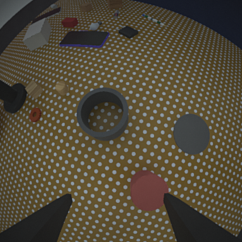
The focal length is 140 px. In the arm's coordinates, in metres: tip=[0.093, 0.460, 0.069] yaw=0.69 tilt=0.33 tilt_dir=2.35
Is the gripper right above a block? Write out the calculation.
Block: pixel (34, 89)
Where the gripper would land: (122, 181)
Offset right in the image: about -0.211 m
Offset up in the image: about 0.206 m
Image right, in the arm's axes = (cos(yaw), sin(yaw)) = (cos(0.69), sin(0.69)) = (0.771, 0.637)
Image up, in the arm's axes = (-sin(yaw), cos(yaw)) = (-0.637, 0.771)
Move = offset right * image right + offset up * image up = -0.211 * (0.771, 0.637) + 0.206 * (-0.637, 0.771) = (-0.294, 0.024) m
Goal = tip + move = (0.093, 0.460) + (-0.294, 0.024) = (-0.201, 0.484) m
Distance to move = sqrt((-0.294)^2 + 0.024^2) = 0.295 m
Lined up (within 0.02 m)? 0.295 >= 0.02, so no
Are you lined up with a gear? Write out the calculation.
Gear: pixel (37, 115)
Where the gripper would land: (122, 181)
Offset right in the image: about -0.201 m
Offset up in the image: about 0.144 m
Image right, in the arm's axes = (cos(yaw), sin(yaw)) = (cos(0.69), sin(0.69)) = (0.771, 0.637)
Image up, in the arm's axes = (-sin(yaw), cos(yaw)) = (-0.637, 0.771)
Move = offset right * image right + offset up * image up = -0.201 * (0.771, 0.637) + 0.144 * (-0.637, 0.771) = (-0.247, -0.017) m
Goal = tip + move = (0.093, 0.460) + (-0.247, -0.017) = (-0.154, 0.443) m
Distance to move = sqrt((-0.247)^2 + (-0.017)^2) = 0.248 m
Lined up (within 0.02 m)? 0.248 >= 0.02, so no
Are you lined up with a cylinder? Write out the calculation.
Cylinder: pixel (147, 190)
Where the gripper would land: (122, 181)
Offset right in the image: about 0.040 m
Offset up in the image: about 0.000 m
Image right, in the arm's axes = (cos(yaw), sin(yaw)) = (cos(0.69), sin(0.69)) = (0.771, 0.637)
Image up, in the arm's axes = (-sin(yaw), cos(yaw)) = (-0.637, 0.771)
Move = offset right * image right + offset up * image up = 0.040 * (0.771, 0.637) + 0.000 * (-0.637, 0.771) = (0.031, 0.025) m
Goal = tip + move = (0.093, 0.460) + (0.031, 0.025) = (0.124, 0.485) m
Distance to move = sqrt(0.031^2 + 0.025^2) = 0.040 m
Lined up (within 0.02 m)? 0.040 >= 0.02, so no
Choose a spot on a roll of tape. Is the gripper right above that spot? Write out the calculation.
Roll of tape: pixel (94, 101)
Where the gripper would land: (122, 181)
Offset right in the image: about -0.053 m
Offset up in the image: about 0.158 m
Image right, in the arm's axes = (cos(yaw), sin(yaw)) = (cos(0.69), sin(0.69)) = (0.771, 0.637)
Image up, in the arm's axes = (-sin(yaw), cos(yaw)) = (-0.637, 0.771)
Move = offset right * image right + offset up * image up = -0.053 * (0.771, 0.637) + 0.158 * (-0.637, 0.771) = (-0.142, 0.088) m
Goal = tip + move = (0.093, 0.460) + (-0.142, 0.088) = (-0.049, 0.548) m
Distance to move = sqrt((-0.142)^2 + 0.088^2) = 0.167 m
Lined up (within 0.02 m)? 0.167 >= 0.02, so no
